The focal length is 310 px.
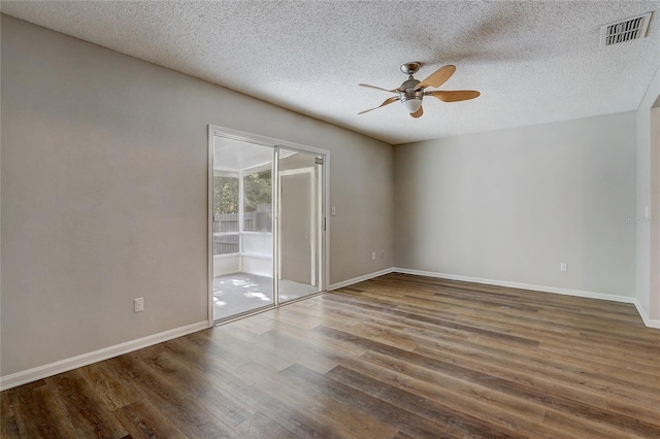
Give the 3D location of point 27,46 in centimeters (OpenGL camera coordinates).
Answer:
(-220, 125, -225)

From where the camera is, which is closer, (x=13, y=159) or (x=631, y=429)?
(x=631, y=429)

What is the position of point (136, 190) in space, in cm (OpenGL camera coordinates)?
(-173, 26, -277)

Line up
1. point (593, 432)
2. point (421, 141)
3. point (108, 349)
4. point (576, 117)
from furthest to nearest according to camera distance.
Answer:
point (421, 141), point (576, 117), point (108, 349), point (593, 432)

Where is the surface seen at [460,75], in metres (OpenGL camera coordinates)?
(1.31, 1.45, -3.11)

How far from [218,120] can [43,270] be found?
2.03 m

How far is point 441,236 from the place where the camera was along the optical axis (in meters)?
5.76

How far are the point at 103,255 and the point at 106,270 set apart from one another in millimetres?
134

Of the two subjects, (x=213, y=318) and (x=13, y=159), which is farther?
(x=213, y=318)

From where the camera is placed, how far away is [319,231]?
4793 millimetres

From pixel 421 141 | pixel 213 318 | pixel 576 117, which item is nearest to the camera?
pixel 213 318

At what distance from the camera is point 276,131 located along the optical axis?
4.02 m

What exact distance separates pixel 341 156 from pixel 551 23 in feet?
10.5

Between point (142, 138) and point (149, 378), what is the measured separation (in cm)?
202

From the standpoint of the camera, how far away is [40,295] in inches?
90.3

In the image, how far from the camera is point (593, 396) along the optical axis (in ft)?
6.66

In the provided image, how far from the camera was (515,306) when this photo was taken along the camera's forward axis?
3.99 metres

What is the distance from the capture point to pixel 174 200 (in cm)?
302

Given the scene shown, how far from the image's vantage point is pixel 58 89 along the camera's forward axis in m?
2.38

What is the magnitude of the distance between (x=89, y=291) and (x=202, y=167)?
1473mm

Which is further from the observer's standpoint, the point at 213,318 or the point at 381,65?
the point at 213,318

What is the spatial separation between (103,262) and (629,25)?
4423 millimetres

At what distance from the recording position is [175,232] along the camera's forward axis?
3029mm
